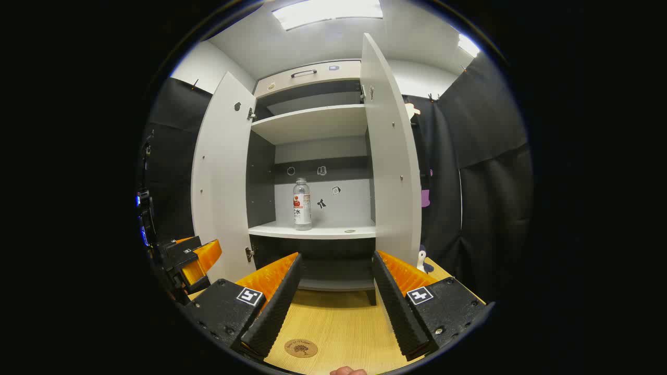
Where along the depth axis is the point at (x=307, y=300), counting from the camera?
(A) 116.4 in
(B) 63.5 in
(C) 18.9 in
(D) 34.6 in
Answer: C
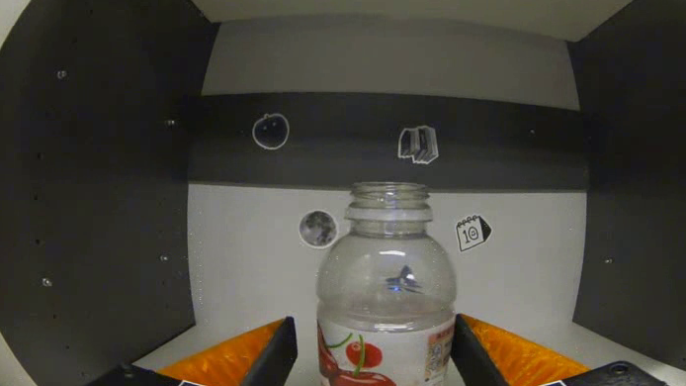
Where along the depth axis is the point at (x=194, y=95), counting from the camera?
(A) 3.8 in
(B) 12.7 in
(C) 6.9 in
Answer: B
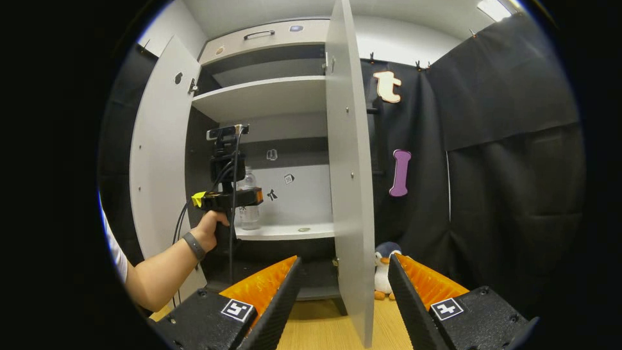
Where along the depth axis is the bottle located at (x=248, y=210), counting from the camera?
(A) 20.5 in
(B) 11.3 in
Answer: A
